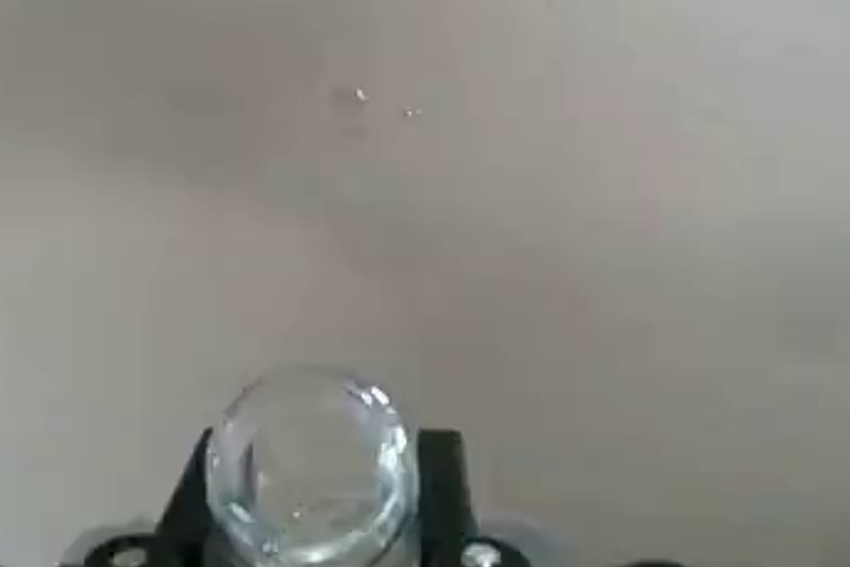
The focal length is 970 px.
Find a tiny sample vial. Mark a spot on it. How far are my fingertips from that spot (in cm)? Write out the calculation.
Where the fingertips would meet: at (335, 481), depth ≈ 15.6 cm
Tiny sample vial: at (313, 479), depth ≈ 12.8 cm
Forward = object depth − fingertip depth = 12.8 − 15.6 = -2.8 cm
Right of the fingertips ≈ -0.1 cm
Down from the fingertips ≈ -0.9 cm
Straight-line distance = √(forward² + right² + down²) = √((-2.8)² + (-0.1)² + (-0.9)²) = 2.9 cm
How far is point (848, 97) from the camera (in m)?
0.327
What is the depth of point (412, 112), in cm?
33.9
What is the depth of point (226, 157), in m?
0.341
